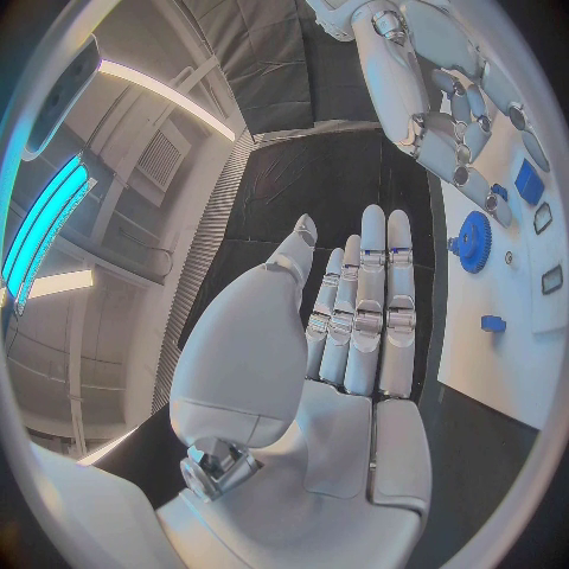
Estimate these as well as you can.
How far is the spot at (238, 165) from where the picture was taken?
About 1.3 m.
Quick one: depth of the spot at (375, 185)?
About 0.7 m.
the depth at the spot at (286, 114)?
About 1.0 m.
